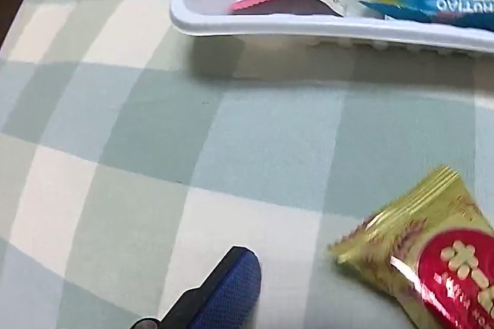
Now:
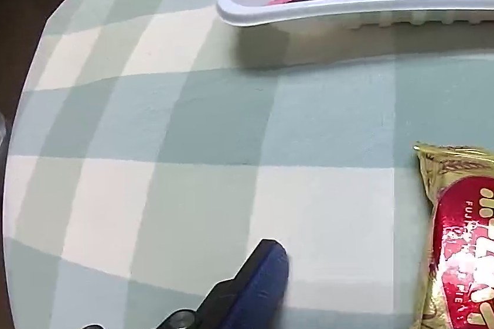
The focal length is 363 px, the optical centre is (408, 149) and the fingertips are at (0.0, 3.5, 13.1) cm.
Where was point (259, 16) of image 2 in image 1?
[207, 26]
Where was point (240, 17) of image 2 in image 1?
[189, 25]
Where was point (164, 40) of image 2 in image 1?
[128, 29]
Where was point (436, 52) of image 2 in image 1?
[395, 84]
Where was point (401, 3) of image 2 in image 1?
[358, 30]
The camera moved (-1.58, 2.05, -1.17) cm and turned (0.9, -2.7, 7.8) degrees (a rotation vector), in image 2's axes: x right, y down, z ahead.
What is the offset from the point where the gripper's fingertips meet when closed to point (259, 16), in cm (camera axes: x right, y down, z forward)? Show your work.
Match in image 1: (207, 26)
Lens distortion: significant, but it mostly cancels in the depth
Without the rotation = (207, 26) rotated by (-0.9, 2.7, -7.8) degrees = (216, 62)
Disparity in y = 62 - 16 = 46 px
Pixels from centre = 62 - 149 = -87 px
Depth = (focal length · move down - pixels from centre · move ahead) / disparity = (363 · 2.05 - (-87) · (-1.17)) / 46 = (744.15 - 101.79) / 46 = 642.36 / 46 = 14.0 cm
Right of the camera ≈ -6.4 cm
Down from the camera ≈ -5.8 cm
Offset = (right, down, depth) - fingertips = (-6.4, -5.8, 14.0) - (0.0, 3.5, 13.1) = (-6.4, -9.3, 0.9) cm
Between the fingers? no
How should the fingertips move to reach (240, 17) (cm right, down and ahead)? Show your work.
Match in image 1: (189, 25)
Lens distortion: significant, but it mostly cancels in the depth
Without the rotation = (189, 25) rotated by (-0.9, 2.7, -7.8) degrees = (199, 63)
Disparity in y = 63 - 17 = 46 px
Pixels from centre = 63 - 149 = -86 px
Depth = (focal length · move down - pixels from centre · move ahead) / disparity = (363 · 2.05 - (-86) · (-1.17)) / 46 = (744.15 - 100.62) / 46 = 643.53 / 46 = 14.0 cm
Right of the camera ≈ -7.4 cm
Down from the camera ≈ -5.8 cm
Offset = (right, down, depth) - fingertips = (-7.4, -5.8, 14.0) - (0.0, 3.5, 13.1) = (-7.4, -9.3, 0.9) cm
Between the fingers? no
